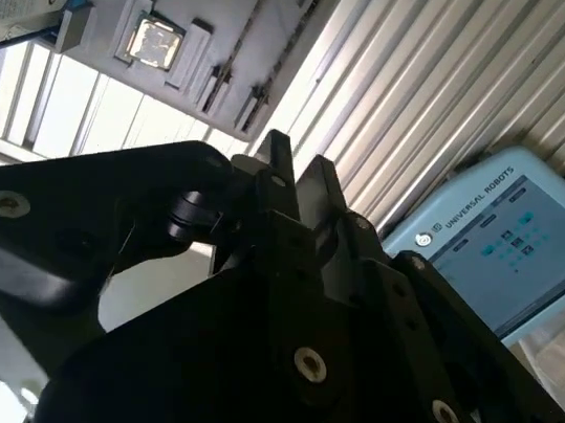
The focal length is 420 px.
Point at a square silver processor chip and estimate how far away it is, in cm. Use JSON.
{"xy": [154, 41], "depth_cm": 31.8}
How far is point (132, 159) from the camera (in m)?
0.096
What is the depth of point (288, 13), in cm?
31.8
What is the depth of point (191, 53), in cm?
32.4
